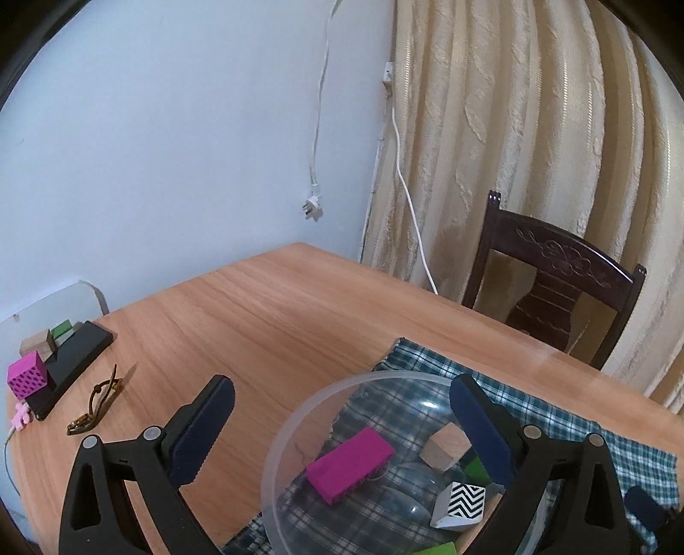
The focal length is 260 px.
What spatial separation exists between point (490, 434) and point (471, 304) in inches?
18.85

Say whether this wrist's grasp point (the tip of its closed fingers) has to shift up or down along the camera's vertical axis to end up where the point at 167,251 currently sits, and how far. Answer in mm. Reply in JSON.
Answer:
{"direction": "up", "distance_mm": 116}

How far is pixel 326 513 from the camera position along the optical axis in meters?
0.141

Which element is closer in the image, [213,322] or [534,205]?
[213,322]

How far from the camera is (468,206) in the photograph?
1.991 feet

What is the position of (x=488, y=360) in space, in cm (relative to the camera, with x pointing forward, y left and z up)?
(31.6, -19.9, -8.2)

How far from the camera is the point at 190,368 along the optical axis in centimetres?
23.8

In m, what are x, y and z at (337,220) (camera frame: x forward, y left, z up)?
(0.708, 0.018, 0.222)

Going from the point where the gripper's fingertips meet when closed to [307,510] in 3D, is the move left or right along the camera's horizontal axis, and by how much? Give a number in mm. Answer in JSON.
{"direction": "left", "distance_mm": 25}

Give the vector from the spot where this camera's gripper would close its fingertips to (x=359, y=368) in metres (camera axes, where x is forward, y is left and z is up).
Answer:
(0.153, -0.017, -0.040)

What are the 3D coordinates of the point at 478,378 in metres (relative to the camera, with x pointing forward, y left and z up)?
(0.276, -0.160, -0.093)

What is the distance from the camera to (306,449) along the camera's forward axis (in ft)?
0.610

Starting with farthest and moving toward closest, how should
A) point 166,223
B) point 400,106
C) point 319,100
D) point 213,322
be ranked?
point 400,106 → point 319,100 → point 166,223 → point 213,322

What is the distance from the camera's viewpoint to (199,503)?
0.416ft

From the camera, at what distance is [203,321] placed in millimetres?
307

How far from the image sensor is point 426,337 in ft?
1.142

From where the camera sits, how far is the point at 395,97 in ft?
1.814

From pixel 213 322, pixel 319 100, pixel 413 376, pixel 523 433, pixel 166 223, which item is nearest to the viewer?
pixel 523 433

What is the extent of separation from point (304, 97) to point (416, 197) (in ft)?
1.240

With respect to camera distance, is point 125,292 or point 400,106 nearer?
point 125,292

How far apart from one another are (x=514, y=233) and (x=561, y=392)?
0.993 ft

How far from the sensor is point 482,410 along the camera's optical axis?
8.0 centimetres

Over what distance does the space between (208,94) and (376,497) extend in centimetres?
54.9

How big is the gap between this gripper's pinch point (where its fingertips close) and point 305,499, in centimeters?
11.3

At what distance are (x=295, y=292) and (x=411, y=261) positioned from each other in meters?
0.398

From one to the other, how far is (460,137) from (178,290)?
0.733m

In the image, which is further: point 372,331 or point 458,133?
point 458,133
